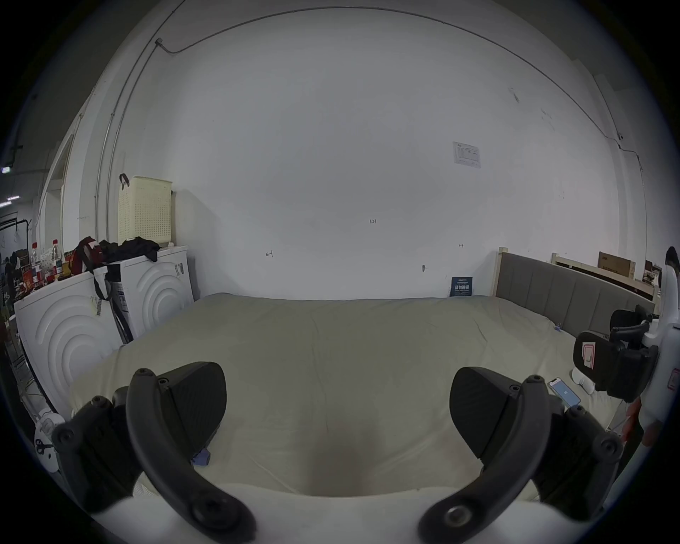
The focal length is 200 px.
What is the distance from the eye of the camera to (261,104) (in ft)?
3.223

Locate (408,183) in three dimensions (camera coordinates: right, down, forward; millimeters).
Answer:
(412, -545, 1103)

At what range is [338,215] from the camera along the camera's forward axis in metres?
1.155

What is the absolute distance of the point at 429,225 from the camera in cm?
115.3

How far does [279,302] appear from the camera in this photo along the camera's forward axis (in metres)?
1.100

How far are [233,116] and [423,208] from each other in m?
1.458

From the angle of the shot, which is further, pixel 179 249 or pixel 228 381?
pixel 179 249

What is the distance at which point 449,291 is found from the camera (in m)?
1.239

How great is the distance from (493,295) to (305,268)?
1.331m

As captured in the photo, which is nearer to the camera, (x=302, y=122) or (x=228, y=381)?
(x=228, y=381)

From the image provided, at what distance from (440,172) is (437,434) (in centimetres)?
132.5

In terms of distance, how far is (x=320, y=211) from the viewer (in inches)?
45.34

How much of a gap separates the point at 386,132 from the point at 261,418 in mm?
1459

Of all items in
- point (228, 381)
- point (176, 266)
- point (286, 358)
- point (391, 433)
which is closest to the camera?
point (391, 433)

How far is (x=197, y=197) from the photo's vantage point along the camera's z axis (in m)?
1.136

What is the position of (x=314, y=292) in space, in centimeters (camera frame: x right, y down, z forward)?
(-16.2, 12.1, 125.1)

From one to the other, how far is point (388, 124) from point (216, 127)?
120.7 centimetres

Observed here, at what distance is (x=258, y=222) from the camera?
3.842ft

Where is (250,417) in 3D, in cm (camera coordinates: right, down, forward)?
(-21.2, 34.1, 36.4)

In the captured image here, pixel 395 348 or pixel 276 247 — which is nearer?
pixel 395 348

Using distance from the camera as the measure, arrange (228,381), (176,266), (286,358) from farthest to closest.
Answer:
1. (176,266)
2. (286,358)
3. (228,381)

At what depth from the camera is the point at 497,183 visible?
41.91 inches

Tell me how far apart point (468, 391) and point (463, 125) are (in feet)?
5.356
